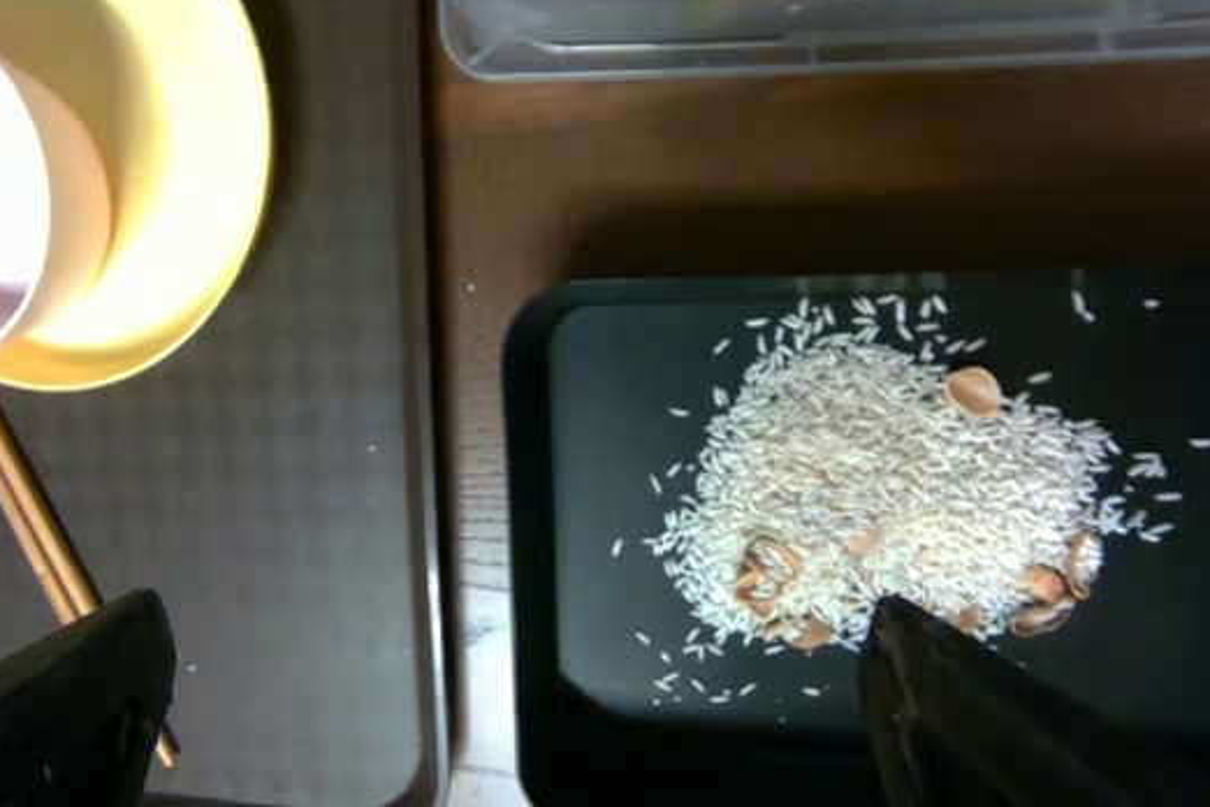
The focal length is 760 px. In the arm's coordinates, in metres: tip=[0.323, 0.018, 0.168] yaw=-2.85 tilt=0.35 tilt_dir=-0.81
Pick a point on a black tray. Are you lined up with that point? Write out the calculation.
Black tray: pixel (610, 362)
Where the gripper would land: (590, 429)
Gap right in the picture: about 0.006 m
Gap up in the picture: about 0.024 m
Picture right, in the arm's axes = (cos(yaw), sin(yaw)) = (cos(-2.85), sin(-2.85)) = (-0.958, -0.287)
Picture up, in the arm's axes = (-sin(yaw), cos(yaw)) = (0.287, -0.958)
Move = gap right * picture right + gap up * picture up = 0.006 * (-0.958, -0.287) + 0.024 * (0.287, -0.958) = (0.001, -0.025) m
New position = tip + move = (0.323, 0.018) + (0.001, -0.025) = (0.324, -0.007) m
Distance to move = sqrt(0.001^2 + (-0.025)^2) = 0.025 m
Lined up (within 0.02 m)? 0.025 >= 0.02, so no
